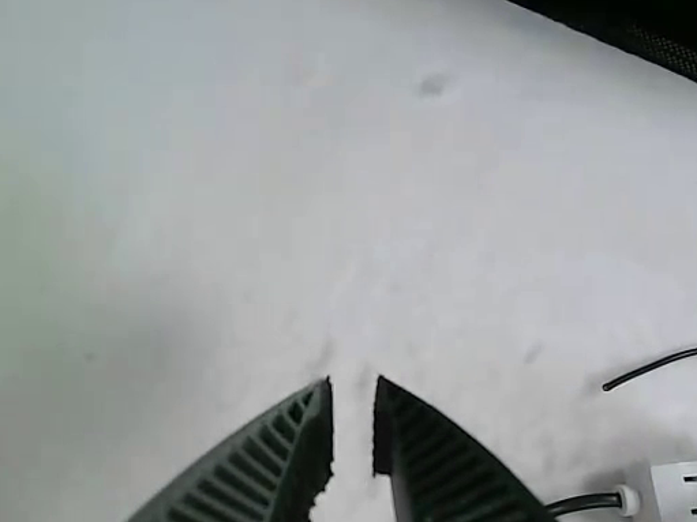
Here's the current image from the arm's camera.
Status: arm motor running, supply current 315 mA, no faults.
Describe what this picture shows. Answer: Two dark ribbed gripper fingers point over a mostly bare, pale surface, with a black cable and part of a white slotted box at the lower right and a dark object in the top right corner.
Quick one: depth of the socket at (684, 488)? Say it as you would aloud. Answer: two hundred thirty-three millimetres
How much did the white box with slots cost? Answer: Can't tell from the photo.
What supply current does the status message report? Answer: The reported supply current is 315 mA.
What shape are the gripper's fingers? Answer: They are wedge-shaped, tapering towards their tips.
